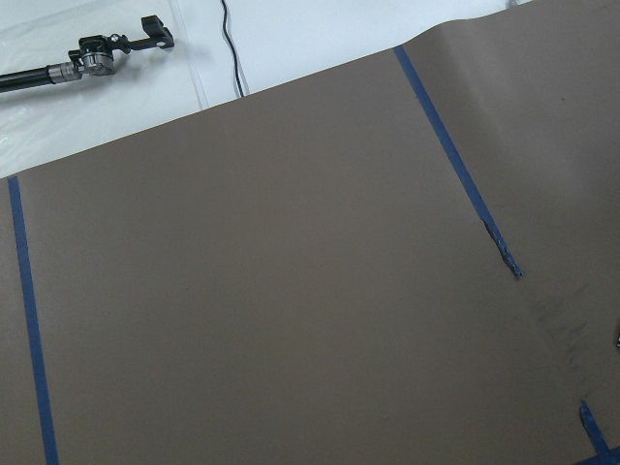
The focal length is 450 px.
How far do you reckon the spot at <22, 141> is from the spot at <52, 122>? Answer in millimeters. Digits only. 43
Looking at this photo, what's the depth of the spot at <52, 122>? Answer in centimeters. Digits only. 55.6
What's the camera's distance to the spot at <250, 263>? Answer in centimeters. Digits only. 39.6
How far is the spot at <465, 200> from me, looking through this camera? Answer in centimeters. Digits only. 40.1
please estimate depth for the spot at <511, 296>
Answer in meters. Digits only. 0.372
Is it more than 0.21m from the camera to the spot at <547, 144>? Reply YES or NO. YES
